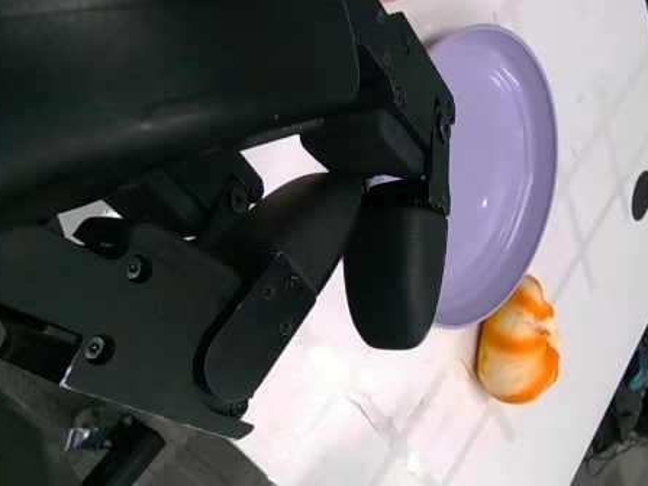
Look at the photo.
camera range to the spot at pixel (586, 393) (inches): 25.7
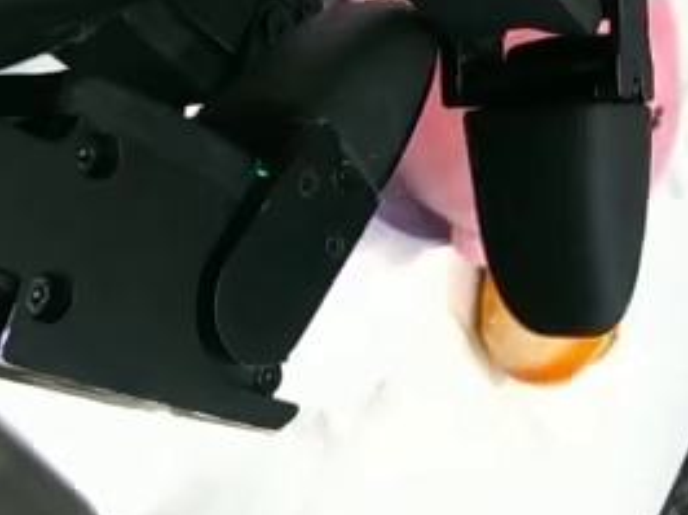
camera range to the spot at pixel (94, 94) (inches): 3.7
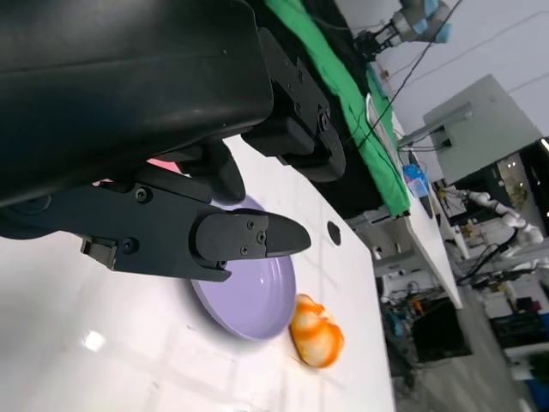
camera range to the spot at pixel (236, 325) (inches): 15.4
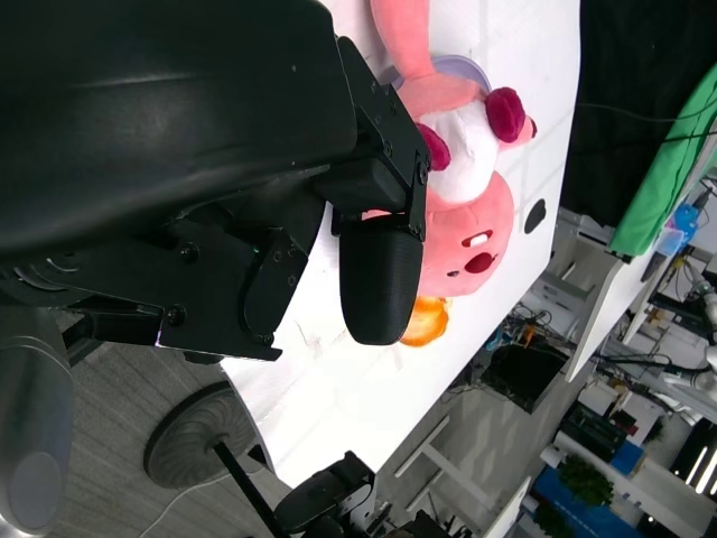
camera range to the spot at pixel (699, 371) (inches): 86.3
